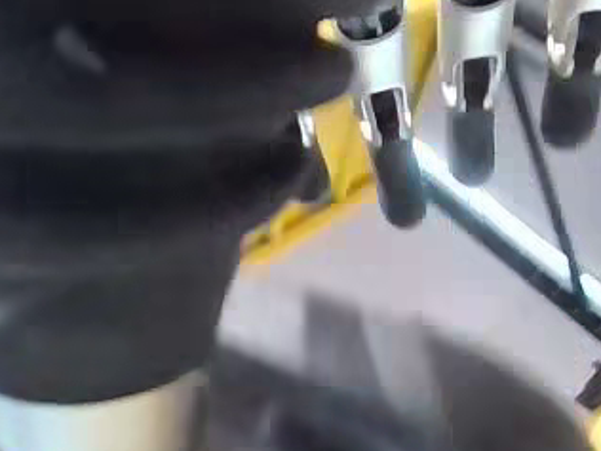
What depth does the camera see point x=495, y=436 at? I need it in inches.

3.2 inches

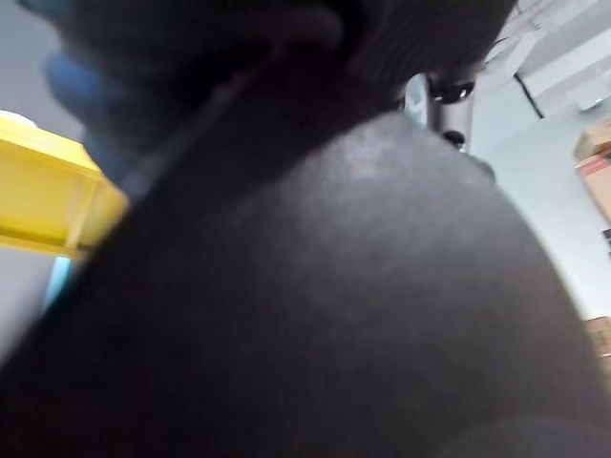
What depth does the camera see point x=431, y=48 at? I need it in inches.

2.5 inches

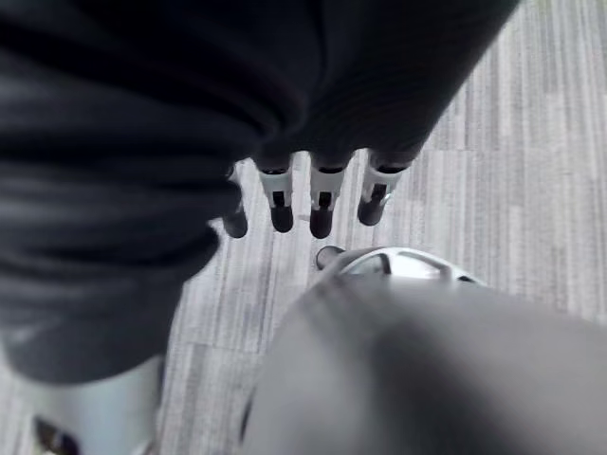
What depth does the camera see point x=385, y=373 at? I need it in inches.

4.5 inches

